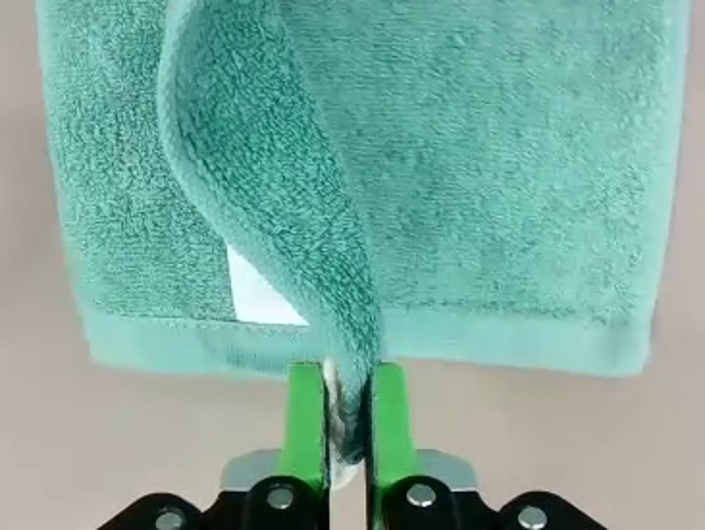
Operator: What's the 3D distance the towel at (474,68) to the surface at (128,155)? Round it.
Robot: About 12 cm, straight-line.
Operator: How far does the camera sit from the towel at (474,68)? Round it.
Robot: 19 cm, roughly.
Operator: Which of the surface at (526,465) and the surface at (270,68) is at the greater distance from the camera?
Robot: The surface at (526,465) is deeper.
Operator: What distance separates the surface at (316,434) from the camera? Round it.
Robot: Depth: 12 cm.
